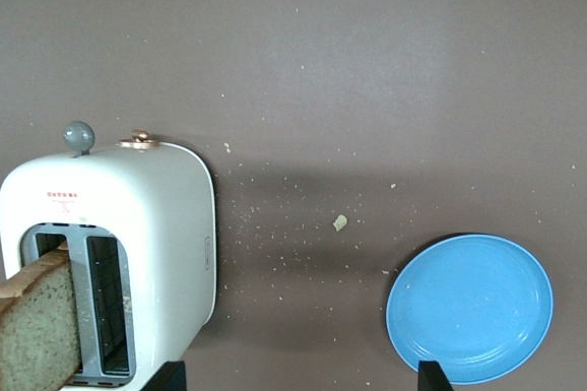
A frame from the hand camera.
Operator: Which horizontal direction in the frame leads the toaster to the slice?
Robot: left
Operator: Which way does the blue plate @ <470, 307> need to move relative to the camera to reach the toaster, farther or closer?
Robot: closer
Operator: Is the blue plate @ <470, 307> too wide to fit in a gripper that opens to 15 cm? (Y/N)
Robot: Y
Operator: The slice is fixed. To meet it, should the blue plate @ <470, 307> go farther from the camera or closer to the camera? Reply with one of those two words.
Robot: closer
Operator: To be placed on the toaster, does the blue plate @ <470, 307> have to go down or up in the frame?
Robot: up
